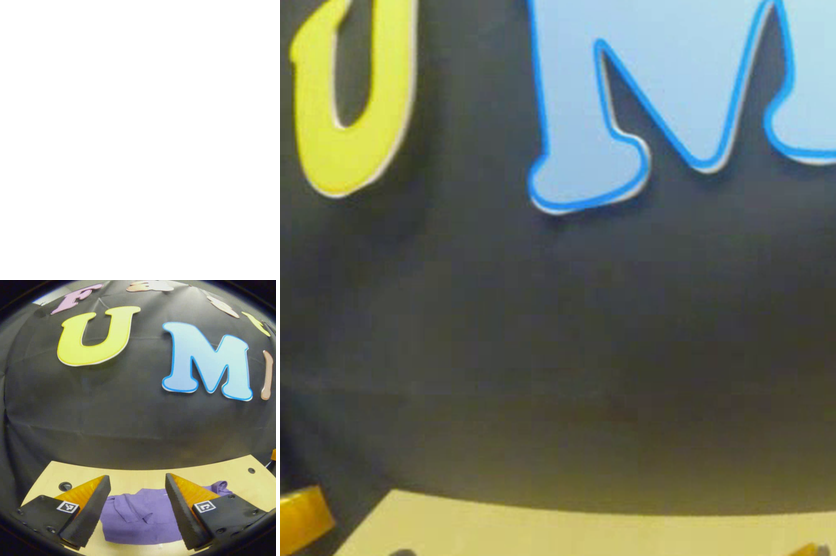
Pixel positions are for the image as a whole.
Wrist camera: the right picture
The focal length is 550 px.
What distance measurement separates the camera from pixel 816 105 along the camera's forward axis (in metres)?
0.277

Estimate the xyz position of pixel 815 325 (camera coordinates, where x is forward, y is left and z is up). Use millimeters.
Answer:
(346, -182, -39)

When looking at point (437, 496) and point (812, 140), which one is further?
point (437, 496)

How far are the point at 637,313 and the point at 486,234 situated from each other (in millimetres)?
160

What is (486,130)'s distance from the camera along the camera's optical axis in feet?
1.420

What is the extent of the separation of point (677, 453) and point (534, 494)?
23.3 cm

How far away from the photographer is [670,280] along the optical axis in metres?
0.393

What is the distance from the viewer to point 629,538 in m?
0.491

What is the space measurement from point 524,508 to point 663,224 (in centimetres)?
45.7

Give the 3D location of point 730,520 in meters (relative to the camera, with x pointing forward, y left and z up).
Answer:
(0.454, -0.147, -0.268)

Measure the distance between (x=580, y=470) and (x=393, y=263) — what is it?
1.040 ft

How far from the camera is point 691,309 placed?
393mm

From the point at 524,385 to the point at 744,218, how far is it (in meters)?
0.298

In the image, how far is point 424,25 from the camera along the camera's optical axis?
1.428ft

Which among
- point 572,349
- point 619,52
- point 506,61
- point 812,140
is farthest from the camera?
point 572,349

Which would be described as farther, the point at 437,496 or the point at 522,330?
the point at 437,496

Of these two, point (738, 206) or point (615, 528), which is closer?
point (738, 206)

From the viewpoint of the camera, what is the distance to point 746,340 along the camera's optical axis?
0.380 metres

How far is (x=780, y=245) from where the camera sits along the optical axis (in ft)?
1.100

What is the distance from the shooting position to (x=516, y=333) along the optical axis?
0.507 meters

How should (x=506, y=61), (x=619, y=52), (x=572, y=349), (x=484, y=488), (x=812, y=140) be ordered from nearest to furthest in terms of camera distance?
(x=812, y=140) < (x=619, y=52) < (x=506, y=61) < (x=572, y=349) < (x=484, y=488)

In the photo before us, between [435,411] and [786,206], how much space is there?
500 millimetres

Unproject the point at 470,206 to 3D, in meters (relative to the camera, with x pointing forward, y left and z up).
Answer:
(0.477, 0.083, 0.071)
